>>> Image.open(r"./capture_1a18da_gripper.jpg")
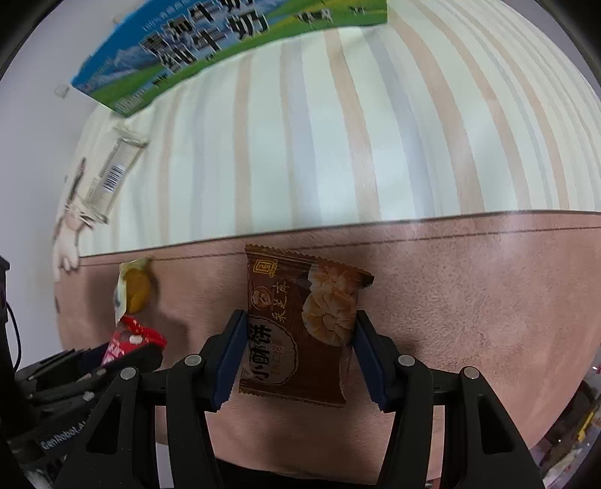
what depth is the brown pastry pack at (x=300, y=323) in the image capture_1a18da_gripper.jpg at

10.6 cm

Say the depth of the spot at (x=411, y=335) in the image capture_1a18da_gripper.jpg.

11.4 cm

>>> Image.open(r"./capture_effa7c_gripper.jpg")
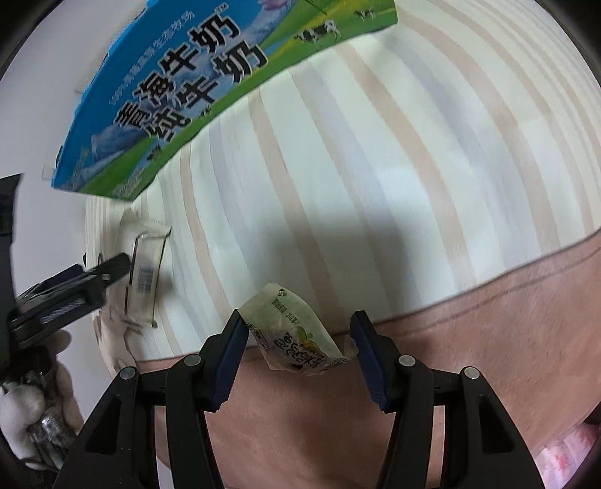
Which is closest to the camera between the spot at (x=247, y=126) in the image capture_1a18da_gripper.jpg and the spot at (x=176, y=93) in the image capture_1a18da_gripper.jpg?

the spot at (x=247, y=126) in the image capture_1a18da_gripper.jpg

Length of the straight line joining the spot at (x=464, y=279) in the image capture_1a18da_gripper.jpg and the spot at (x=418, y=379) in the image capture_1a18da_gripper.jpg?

7.7 cm

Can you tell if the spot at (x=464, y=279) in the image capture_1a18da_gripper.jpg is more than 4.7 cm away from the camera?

yes

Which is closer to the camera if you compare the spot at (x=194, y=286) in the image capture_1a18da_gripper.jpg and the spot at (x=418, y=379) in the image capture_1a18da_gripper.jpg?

the spot at (x=418, y=379) in the image capture_1a18da_gripper.jpg

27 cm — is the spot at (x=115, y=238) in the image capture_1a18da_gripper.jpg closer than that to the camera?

yes

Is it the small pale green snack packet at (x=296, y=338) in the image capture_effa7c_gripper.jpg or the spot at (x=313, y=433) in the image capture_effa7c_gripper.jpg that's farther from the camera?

the spot at (x=313, y=433) in the image capture_effa7c_gripper.jpg

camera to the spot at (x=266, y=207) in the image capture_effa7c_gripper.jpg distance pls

14.0 cm

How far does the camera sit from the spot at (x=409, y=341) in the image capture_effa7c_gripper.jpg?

11.1 cm

